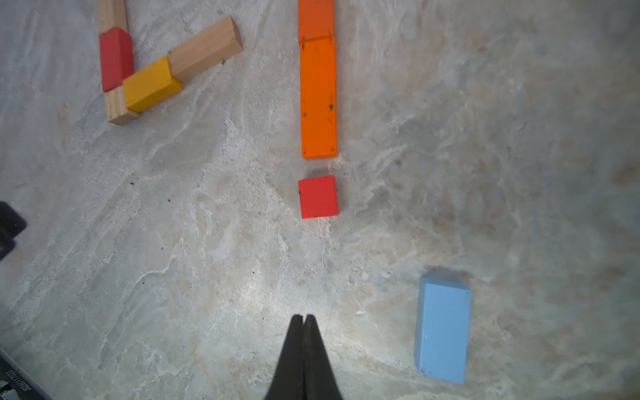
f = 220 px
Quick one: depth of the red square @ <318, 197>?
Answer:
Roughly 19 cm from the viewpoint.
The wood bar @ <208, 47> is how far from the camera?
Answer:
Approximately 22 cm.
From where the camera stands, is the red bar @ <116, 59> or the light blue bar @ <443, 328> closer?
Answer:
Closer: the light blue bar
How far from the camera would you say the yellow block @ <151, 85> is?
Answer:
Looks like 23 cm.
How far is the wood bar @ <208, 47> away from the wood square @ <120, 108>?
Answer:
12 cm or so.
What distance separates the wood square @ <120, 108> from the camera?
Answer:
It's 24 cm away.
